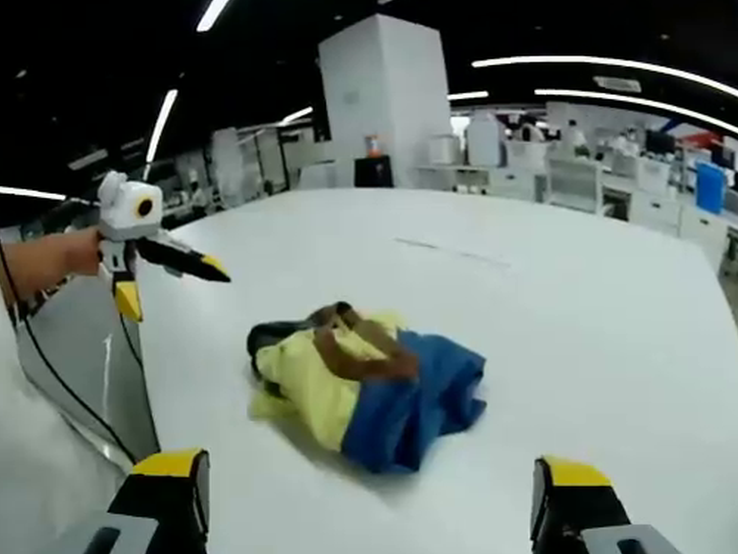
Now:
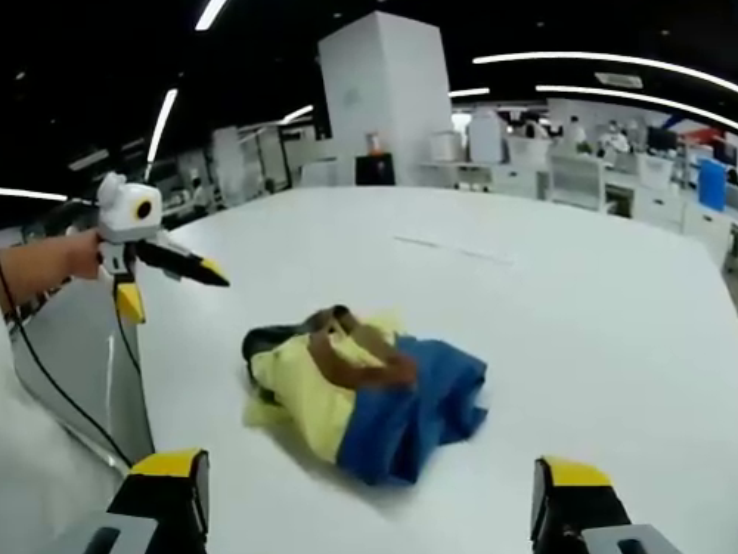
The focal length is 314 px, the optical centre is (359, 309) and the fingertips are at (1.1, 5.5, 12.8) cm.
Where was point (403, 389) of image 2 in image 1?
[405, 382]
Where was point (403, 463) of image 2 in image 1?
[405, 453]
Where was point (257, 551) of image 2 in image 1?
[262, 541]
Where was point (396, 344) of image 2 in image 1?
[398, 339]
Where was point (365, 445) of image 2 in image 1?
[368, 435]
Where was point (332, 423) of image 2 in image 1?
[337, 414]
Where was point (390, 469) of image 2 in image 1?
[393, 458]
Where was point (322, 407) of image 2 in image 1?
[327, 398]
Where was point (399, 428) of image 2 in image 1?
[401, 419]
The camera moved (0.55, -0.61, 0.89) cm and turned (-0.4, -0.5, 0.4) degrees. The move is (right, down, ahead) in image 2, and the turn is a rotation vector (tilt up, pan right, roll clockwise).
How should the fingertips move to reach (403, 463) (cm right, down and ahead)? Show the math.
Same point in image 1: (405, 453)
Lens distortion: too large to triangulate
Depth ~ 19.4 cm
Right of the camera ~ 3.0 cm
Down from the camera ~ 10.4 cm
From the fingertips = (right, down, depth) - fingertips = (3.0, 10.4, 19.4) - (1.1, 5.5, 12.8) = (1.9, 4.9, 6.6) cm
Would closing now pinch that exact spot? no
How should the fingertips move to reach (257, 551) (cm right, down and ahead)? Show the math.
Same point in image 1: (262, 541)
Lens distortion: too large to triangulate
Depth ~ 15.8 cm
Right of the camera ~ -6.9 cm
Down from the camera ~ 16.4 cm
From the fingertips = (right, down, depth) - fingertips = (-6.9, 16.4, 15.8) - (1.1, 5.5, 12.8) = (-8.0, 10.9, 3.0) cm
Would closing now pinch that exact spot? no
